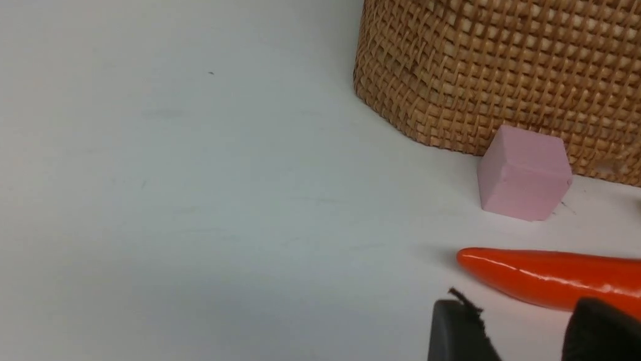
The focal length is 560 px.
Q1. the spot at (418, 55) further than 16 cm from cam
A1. yes

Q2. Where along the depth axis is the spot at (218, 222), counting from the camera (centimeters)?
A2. 26.2 cm

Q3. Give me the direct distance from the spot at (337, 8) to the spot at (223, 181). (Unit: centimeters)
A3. 24.0 cm

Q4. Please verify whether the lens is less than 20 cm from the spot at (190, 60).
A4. no

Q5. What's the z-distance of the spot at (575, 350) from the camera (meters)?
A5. 0.114 m

